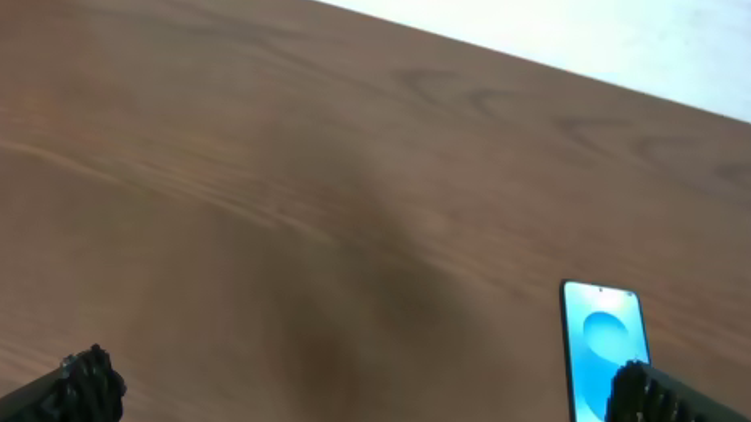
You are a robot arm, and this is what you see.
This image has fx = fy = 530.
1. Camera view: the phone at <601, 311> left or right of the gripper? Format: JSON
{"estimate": "right"}
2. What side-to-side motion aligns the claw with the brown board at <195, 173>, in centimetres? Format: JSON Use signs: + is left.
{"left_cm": 16.2}
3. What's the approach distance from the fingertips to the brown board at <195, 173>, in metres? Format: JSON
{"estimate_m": 0.399}
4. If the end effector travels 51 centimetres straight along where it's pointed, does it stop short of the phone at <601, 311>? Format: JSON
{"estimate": false}
